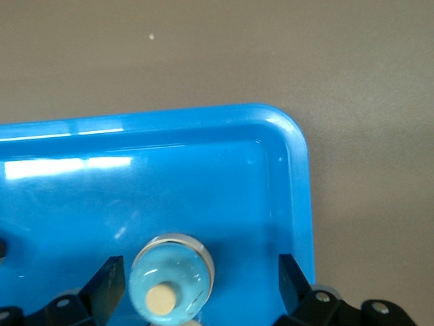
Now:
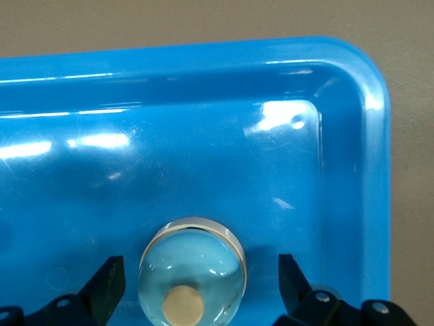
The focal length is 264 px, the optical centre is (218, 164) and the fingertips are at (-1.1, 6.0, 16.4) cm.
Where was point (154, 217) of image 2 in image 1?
[144, 233]
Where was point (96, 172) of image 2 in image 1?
[100, 200]
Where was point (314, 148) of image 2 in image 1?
[263, 177]
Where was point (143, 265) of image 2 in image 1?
[133, 269]
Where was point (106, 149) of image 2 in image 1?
[108, 182]
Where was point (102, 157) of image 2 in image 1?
[105, 188]
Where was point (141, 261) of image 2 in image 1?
[132, 266]
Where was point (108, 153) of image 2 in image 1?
[109, 185]
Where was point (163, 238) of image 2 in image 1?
[149, 249]
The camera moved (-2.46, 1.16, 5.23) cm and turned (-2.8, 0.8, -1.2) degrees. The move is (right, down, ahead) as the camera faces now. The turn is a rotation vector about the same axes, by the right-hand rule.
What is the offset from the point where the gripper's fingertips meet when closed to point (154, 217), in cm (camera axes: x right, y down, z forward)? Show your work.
Same point in image 1: (144, 233)
Lens distortion: small
Without the rotation = (144, 233) rotated by (2.8, -0.8, 1.2) degrees = (140, 218)
Parallax in x = 140 − 154 = -14 px
Pixels from centre = 140 − 218 = -78 px
Depth = (focal length × move right − pixels from centre × move ahead) ÷ parallax = (264 × (-2.46) − (-78) × 5.23) ÷ (-14) = (-649.44 − (-407.94)) ÷ (-14) = -241.5 ÷ (-14) = 17.2 cm
Right of the camera = (x − centre x) × depth ÷ focal length = (154 − 218) × 17.2 ÷ 264 = -4.2 cm
Down from the camera = (y − centre y) × depth ÷ focal length = (217 − 164) × 17.2 ÷ 264 = 3.5 cm
From the fingertips = (right, down, depth) − fingertips = (-4.2, 3.5, 17.2) − (-1.1, 6.0, 16.4) = (-3.1, -2.5, 0.8) cm
Between the fingers? no
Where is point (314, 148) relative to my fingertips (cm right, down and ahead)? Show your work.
Same point in image 1: (263, 177)
Lens distortion: small
Without the rotation = (263, 177) rotated by (2.8, -0.8, 1.2) degrees = (259, 165)
Parallax in x = 259 − 314 = -55 px
Pixels from centre = 259 − 218 = 41 px
Depth = (focal length × move right − pixels from centre × move ahead) ÷ parallax = (264 × (-2.46) − 41 × 5.23) ÷ (-55) = (-649.44 − 214.43) ÷ (-55) = -863.87 ÷ (-55) = 15.7 cm
Right of the camera = (x − centre x) × depth ÷ focal length = (314 − 218) × 15.7 ÷ 264 = 5.7 cm
Down from the camera = (y − centre y) × depth ÷ focal length = (148 − 164) × 15.7 ÷ 264 = -1.0 cm
From the fingertips = (right, down, depth) − fingertips = (5.7, -1.0, 15.7) − (-1.1, 6.0, 16.4) = (6.8, -7.0, -0.7) cm
Between the fingers? no
